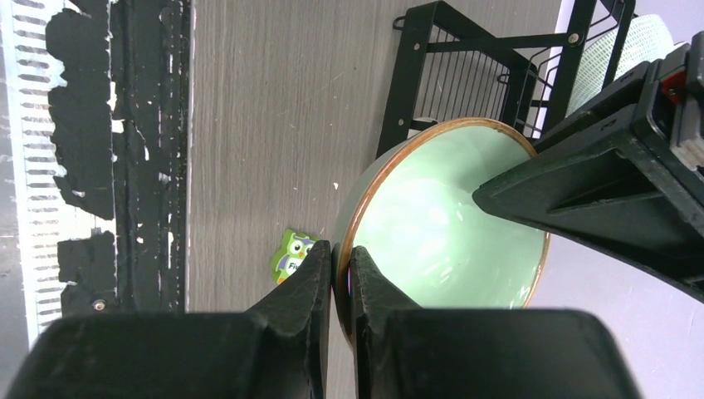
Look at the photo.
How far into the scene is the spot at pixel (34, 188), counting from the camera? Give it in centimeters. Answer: Approximately 30.3 cm.
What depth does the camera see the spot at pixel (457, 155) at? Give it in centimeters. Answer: Somewhere near 16.6 cm.
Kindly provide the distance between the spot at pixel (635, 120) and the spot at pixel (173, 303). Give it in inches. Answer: Estimated: 16.9 in.
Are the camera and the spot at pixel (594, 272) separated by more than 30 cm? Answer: yes
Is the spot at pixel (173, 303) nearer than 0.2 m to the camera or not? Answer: no
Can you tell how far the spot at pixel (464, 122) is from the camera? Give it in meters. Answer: Somewhere near 0.142 m.
